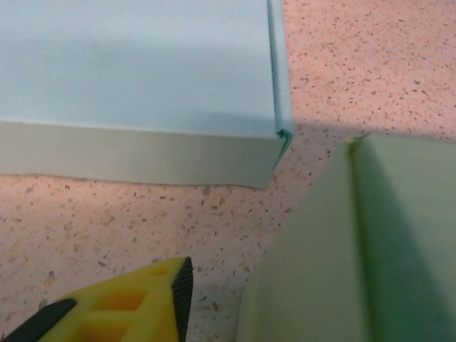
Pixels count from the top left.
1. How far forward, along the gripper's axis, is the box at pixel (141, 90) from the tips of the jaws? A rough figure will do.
5 centimetres
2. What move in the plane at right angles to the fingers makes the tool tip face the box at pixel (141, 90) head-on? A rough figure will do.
left 4 centimetres, then up 5 centimetres
